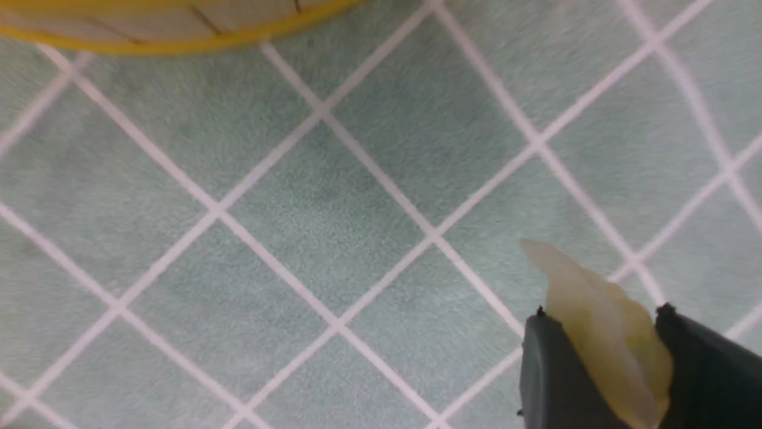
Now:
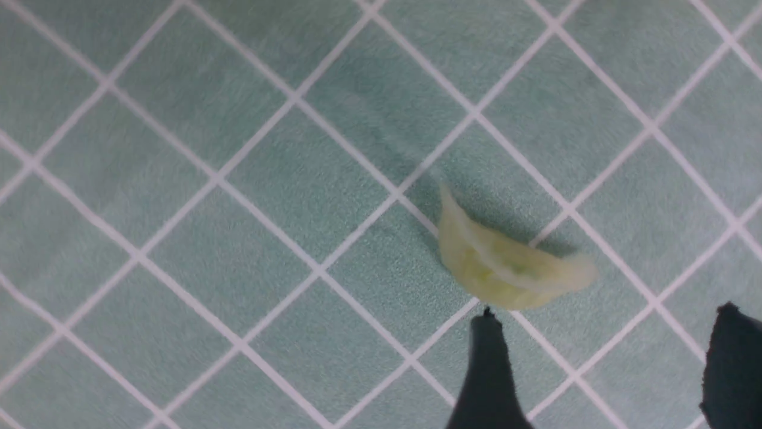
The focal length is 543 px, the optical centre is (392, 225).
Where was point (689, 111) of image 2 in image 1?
[166, 287]
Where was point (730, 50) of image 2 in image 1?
[213, 217]
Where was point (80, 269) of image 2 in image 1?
out of view
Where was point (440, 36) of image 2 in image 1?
out of view
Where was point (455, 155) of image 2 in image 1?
out of view
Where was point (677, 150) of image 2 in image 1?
[156, 332]
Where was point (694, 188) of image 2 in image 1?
[183, 375]
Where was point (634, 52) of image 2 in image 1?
[85, 218]
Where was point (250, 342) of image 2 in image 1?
out of view
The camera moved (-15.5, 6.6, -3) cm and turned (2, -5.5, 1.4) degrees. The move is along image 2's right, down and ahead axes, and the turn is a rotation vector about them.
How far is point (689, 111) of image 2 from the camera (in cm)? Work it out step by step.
Same point in image 1: (166, 287)
Lens distortion: small
With the camera's turn undone = (166, 287) rotated by (-2, 5.5, -1.4) degrees = (226, 309)
Disparity in x = 226 - 689 = -463 px
Pixels from centre = 226 - 392 = -166 px
Depth = (focal length * move right - pixels from centre * move ahead) / disparity = (543 * (-15.5) - (-166) * (-3)) / (-463) = (-8416.5 - 498) / (-463) = -8914.5 / (-463) = 19.3 cm
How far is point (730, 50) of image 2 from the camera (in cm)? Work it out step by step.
Same point in image 1: (213, 217)
Lens distortion: small
With the camera's turn undone = (213, 217) rotated by (-2, 5.5, -1.4) degrees = (269, 240)
Disparity in x = 269 - 730 = -461 px
Pixels from centre = 269 - 392 = -123 px
Depth = (focal length * move right - pixels from centre * move ahead) / disparity = (543 * (-15.5) - (-123) * (-3)) / (-461) = (-8416.5 - 369) / (-461) = -8785.5 / (-461) = 19.1 cm
